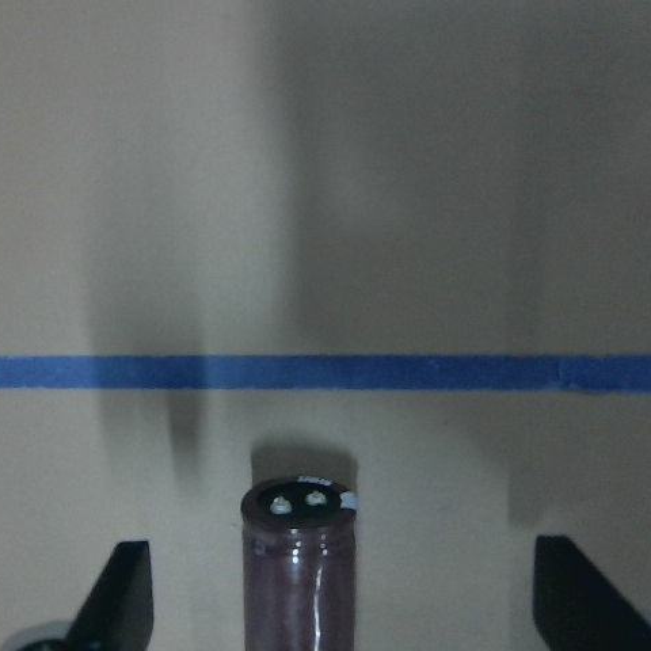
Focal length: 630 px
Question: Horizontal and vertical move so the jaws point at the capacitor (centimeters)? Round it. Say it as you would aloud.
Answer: left by one centimetre / up by one centimetre

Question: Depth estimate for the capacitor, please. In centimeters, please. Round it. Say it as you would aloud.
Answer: sixteen centimetres

